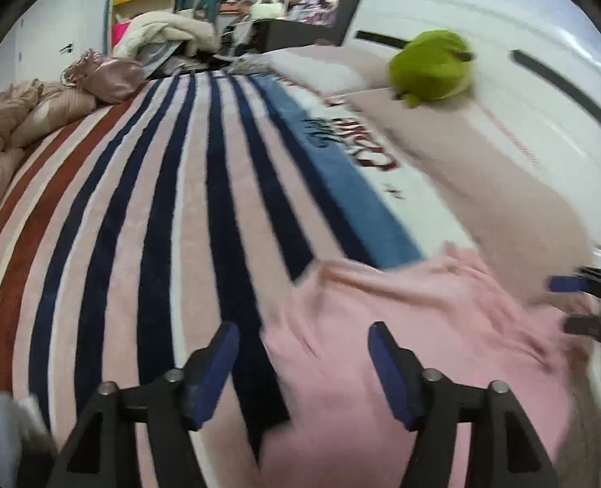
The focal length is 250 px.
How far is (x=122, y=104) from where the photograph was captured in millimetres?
520

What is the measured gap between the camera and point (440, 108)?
486 mm

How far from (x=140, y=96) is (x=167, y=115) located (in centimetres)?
30.4

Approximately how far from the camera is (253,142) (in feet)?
1.26

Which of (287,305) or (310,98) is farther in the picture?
(310,98)

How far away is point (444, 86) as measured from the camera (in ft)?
1.45

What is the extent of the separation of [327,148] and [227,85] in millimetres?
517

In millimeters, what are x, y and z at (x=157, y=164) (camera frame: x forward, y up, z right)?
(312, 121, -210)

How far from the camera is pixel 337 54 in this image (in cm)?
76.6

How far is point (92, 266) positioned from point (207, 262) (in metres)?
0.13

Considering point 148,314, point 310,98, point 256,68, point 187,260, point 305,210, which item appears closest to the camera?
point 148,314

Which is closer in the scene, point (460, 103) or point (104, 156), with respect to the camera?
point (104, 156)

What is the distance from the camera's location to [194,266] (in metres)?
0.21

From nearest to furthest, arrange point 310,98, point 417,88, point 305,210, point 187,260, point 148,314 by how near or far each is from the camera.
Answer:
point 148,314 < point 187,260 < point 305,210 < point 417,88 < point 310,98

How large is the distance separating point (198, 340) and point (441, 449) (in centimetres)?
16.7

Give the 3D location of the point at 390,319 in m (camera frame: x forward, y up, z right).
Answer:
(0.191, -0.062, 0.075)

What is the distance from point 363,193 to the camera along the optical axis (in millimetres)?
324

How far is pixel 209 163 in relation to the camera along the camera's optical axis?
0.32 metres

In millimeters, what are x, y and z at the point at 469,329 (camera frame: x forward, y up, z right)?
(176, -74, 152)

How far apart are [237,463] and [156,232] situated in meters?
0.22

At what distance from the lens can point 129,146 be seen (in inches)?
13.54

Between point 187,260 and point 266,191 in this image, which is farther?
point 266,191

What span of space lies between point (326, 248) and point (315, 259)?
19mm
